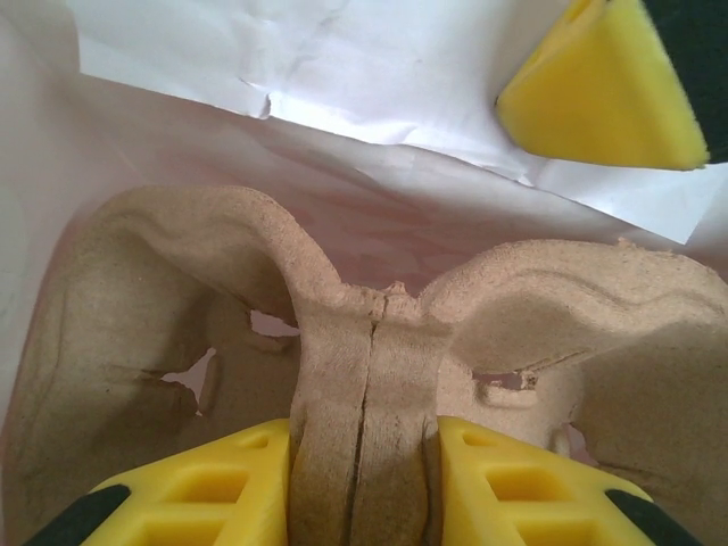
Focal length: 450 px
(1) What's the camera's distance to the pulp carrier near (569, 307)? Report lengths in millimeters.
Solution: 88 mm.
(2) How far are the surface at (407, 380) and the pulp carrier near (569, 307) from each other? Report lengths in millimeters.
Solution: 35 mm.
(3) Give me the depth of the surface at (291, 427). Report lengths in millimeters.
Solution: 82 mm.
